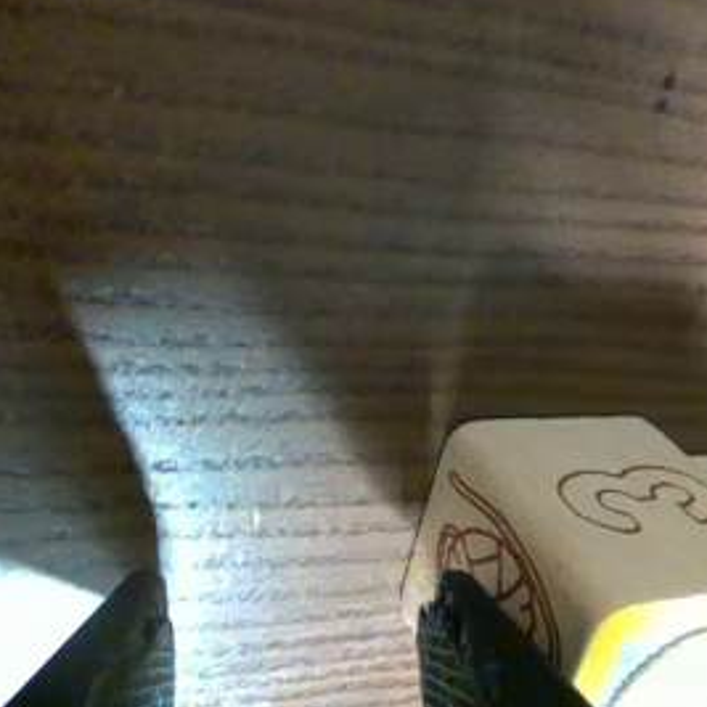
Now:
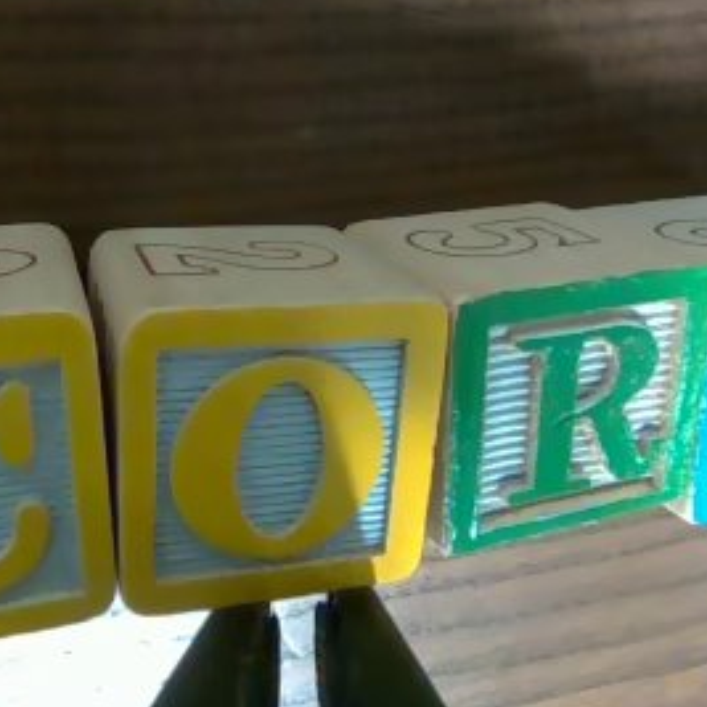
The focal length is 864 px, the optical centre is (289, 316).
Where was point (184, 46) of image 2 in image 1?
out of view
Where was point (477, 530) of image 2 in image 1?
out of view
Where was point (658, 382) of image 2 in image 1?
out of view
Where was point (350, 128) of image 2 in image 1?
out of view
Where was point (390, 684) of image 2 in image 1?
on the gripper
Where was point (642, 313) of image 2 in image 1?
out of view
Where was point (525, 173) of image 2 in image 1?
out of view
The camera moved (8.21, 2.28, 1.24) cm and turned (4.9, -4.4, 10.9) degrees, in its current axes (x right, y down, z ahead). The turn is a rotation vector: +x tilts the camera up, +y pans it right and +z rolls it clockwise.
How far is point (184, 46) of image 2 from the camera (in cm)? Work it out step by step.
In image 1: out of view, so can't triangulate
Estimated depth ≈ 9.1 cm
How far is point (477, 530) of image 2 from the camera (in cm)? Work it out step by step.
In image 1: out of view, so can't triangulate
Estimated depth ≈ 8.5 cm
